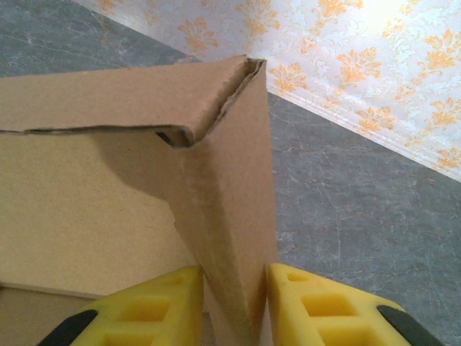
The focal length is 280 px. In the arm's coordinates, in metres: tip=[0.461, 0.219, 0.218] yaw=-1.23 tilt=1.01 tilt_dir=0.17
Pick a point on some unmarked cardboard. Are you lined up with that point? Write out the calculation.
Unmarked cardboard: pixel (70, 201)
Spot straight below the gripper: (234, 276)
Gap right in the image ≈ -0.069 m
Gap up in the image ≈ 0.039 m
Image right, in the arm's axes = (cos(yaw), sin(yaw)) = (cos(-1.23), sin(-1.23)) = (0.334, -0.942)
Image up, in the arm's axes = (-sin(yaw), cos(yaw)) = (0.942, 0.334)
Move = gap right × image right + gap up × image up = -0.069 × (0.334, -0.942) + 0.039 × (0.942, 0.334) = (0.014, 0.078) m
New position = tip + move = (0.461, 0.219) + (0.014, 0.078) = (0.475, 0.297) m
Distance to move = √(0.014² + 0.078²) = 0.079 m
Lined up (within 0.02 m)? 0.079 ≥ 0.02, so no
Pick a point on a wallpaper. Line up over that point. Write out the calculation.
Wallpaper: pixel (373, 65)
Spot straight below the gripper: (234, 276)
Gap right in the image ≈ 0.209 m
Gap up in the image ≈ 0.279 m
Image right, in the arm's axes = (cos(yaw), sin(yaw)) = (cos(-1.23), sin(-1.23)) = (0.334, -0.942)
Image up, in the arm's axes = (-sin(yaw), cos(yaw)) = (0.942, 0.334)
Move = gap right × image right + gap up × image up = 0.209 × (0.334, -0.942) + 0.279 × (0.942, 0.334) = (0.333, -0.104) m
New position = tip + move = (0.461, 0.219) + (0.333, -0.104) = (0.794, 0.115) m
Distance to move = √(0.333² + (-0.104)²) = 0.349 m
Lined up before moving (within 0.02 m)? 0.349 ≥ 0.02, so no
